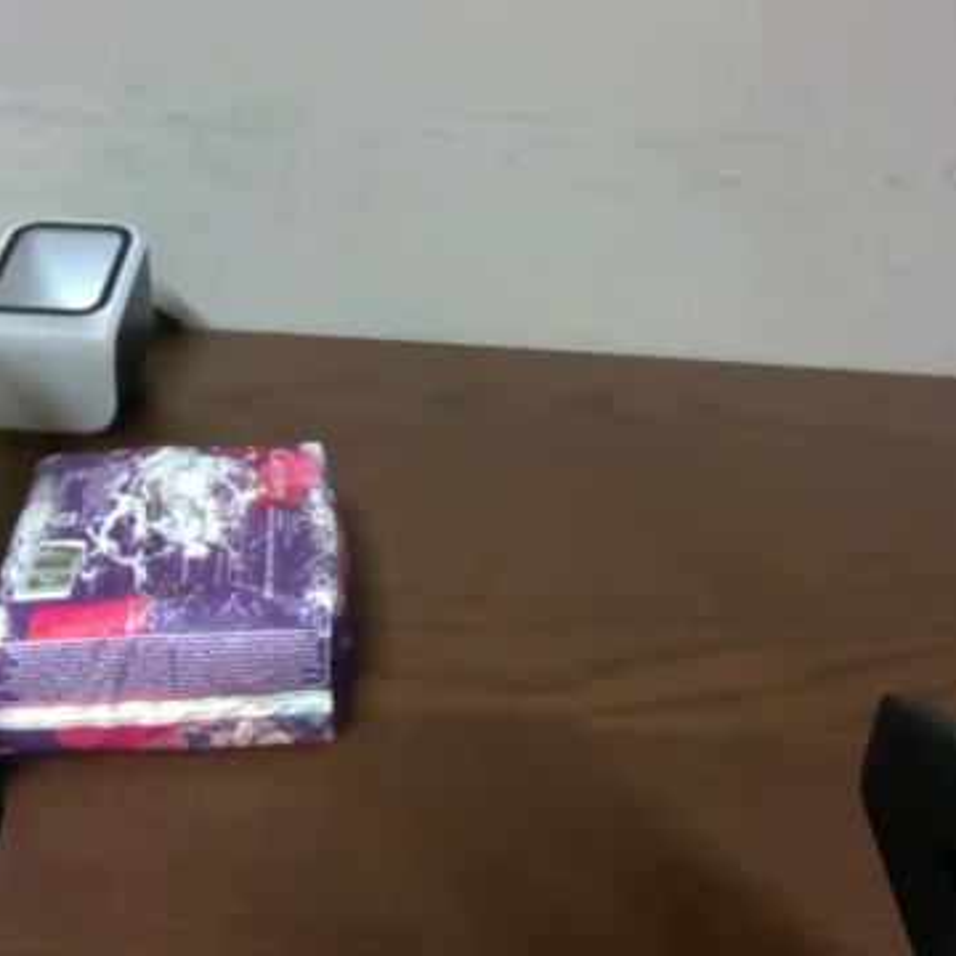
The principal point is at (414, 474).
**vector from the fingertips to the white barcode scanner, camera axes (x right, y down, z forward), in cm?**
(-19.0, -11.5, 36.0)

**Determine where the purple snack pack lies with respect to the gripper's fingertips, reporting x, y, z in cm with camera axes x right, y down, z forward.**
(-7.9, 1.7, 17.4)

